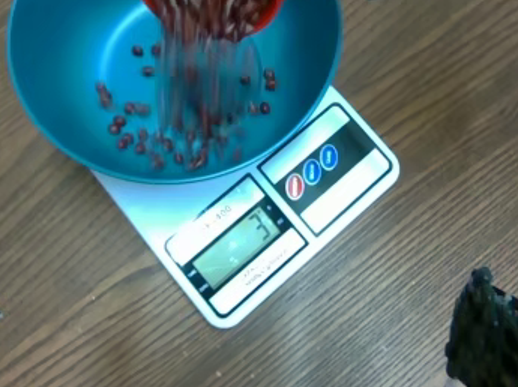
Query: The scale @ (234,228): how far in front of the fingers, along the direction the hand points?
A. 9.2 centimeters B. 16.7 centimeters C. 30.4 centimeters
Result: B
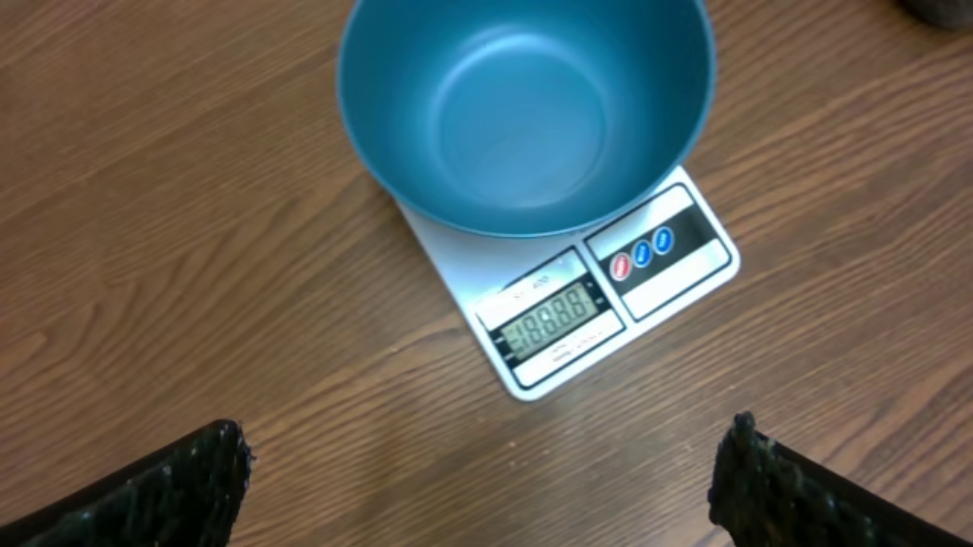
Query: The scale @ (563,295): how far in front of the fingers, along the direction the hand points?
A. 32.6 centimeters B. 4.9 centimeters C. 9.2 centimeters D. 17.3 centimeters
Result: D
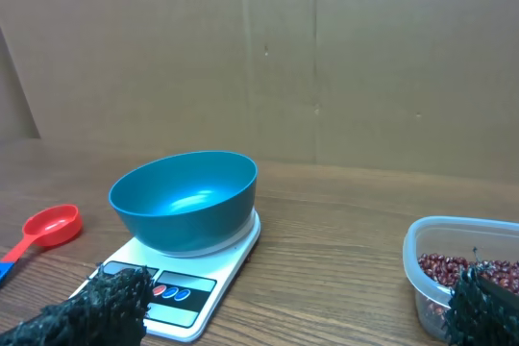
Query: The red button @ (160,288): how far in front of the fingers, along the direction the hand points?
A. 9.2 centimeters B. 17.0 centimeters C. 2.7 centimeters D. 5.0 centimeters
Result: B
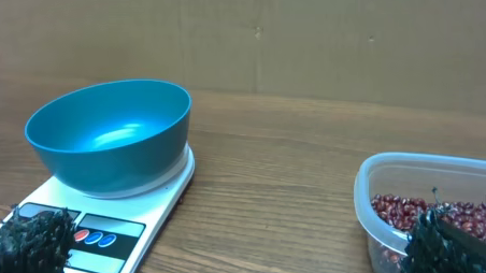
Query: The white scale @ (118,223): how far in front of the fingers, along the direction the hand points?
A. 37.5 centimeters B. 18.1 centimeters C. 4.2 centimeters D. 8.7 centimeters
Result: B
